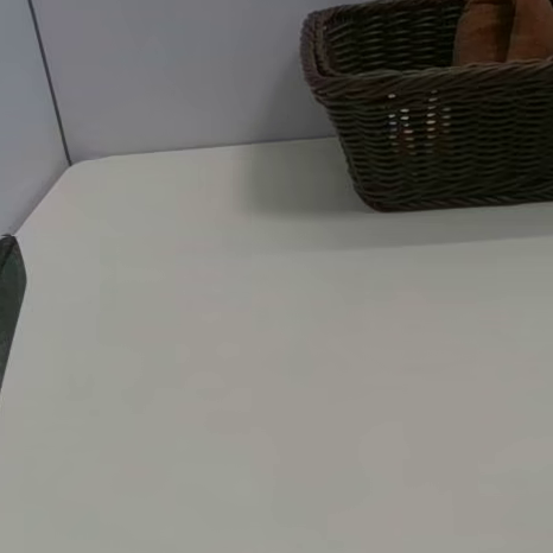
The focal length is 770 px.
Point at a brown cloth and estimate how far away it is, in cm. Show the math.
Location: (507, 26)
Endpoints: (462, 15), (552, 8)
Apparent span = sqrt((552 - 462)^2 + (15 - 8)^2) = 90 px
Physical span ≈ 6.1 cm
Distance from the camera = focal length * physical span / apparent span = 770 * 6.1 / 90 = 52.2 cm
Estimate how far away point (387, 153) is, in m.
0.475
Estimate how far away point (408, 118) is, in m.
0.452
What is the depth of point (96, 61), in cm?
64.5
